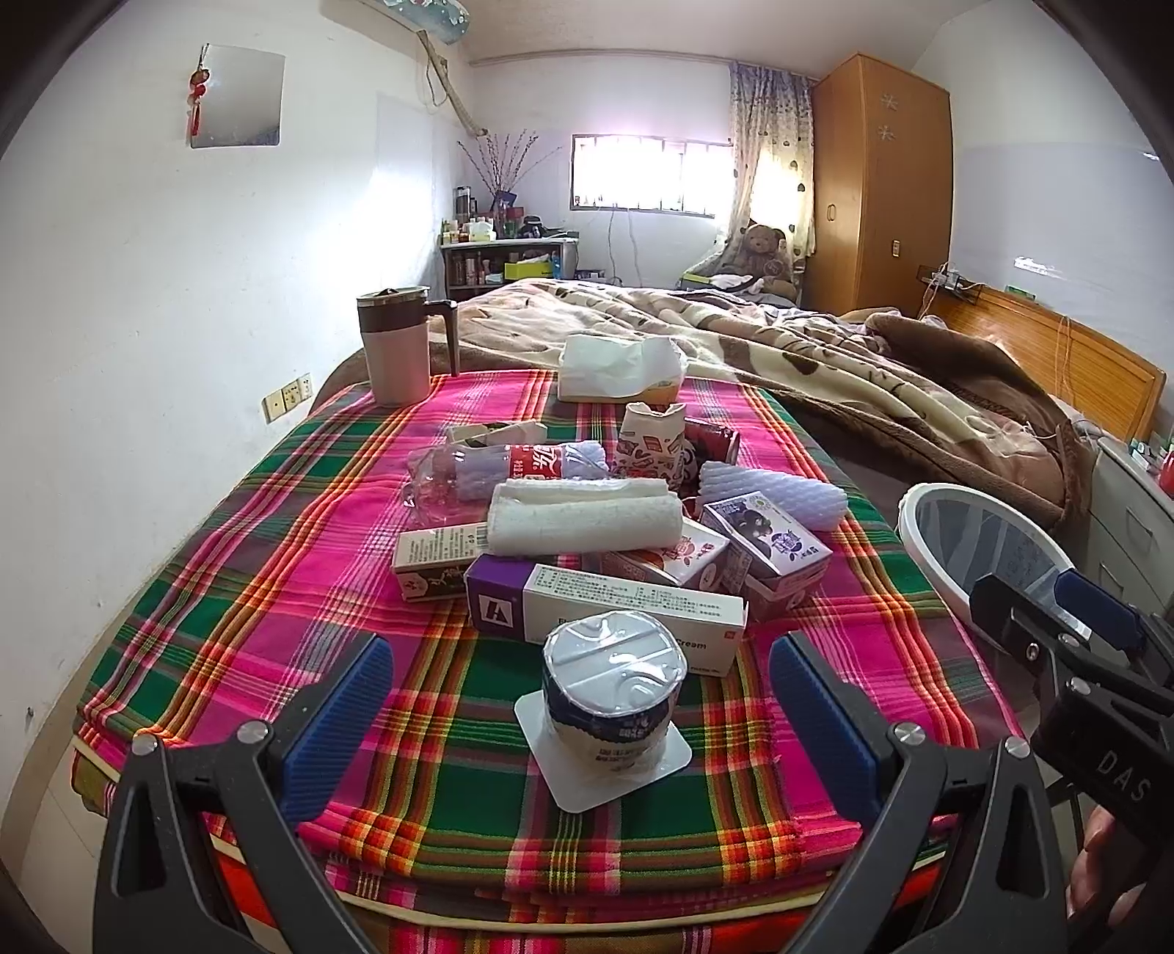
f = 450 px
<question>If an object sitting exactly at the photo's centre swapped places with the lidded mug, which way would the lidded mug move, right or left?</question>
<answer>Right</answer>
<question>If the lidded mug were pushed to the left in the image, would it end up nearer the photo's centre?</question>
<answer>No</answer>
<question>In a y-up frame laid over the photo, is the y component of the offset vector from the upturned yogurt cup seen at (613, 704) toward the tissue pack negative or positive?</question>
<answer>Positive</answer>
